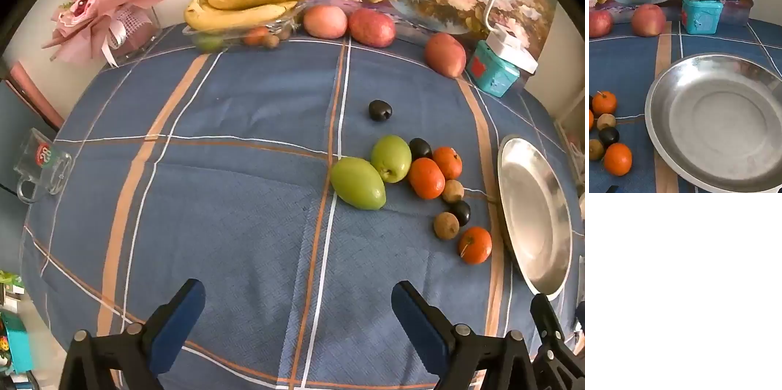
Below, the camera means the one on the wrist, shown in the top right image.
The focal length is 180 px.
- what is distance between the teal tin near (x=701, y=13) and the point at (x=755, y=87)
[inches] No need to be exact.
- The segment joining the teal tin near (x=701, y=13) and the point at (x=755, y=87) has a length of 8 in.
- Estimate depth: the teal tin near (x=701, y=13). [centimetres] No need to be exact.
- Along the camera's viewing axis, the teal tin near (x=701, y=13) is 36 cm out.
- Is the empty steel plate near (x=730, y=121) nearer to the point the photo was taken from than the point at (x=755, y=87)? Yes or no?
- Yes
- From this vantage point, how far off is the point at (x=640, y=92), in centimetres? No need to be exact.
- The estimated depth of the point at (x=640, y=92) from the camera is 26 cm.
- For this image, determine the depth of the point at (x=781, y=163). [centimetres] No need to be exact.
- Relative to the camera, the point at (x=781, y=163) sits at a depth of 20 cm.
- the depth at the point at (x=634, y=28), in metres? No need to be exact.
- The camera is separated from the point at (x=634, y=28) by 0.36 m.
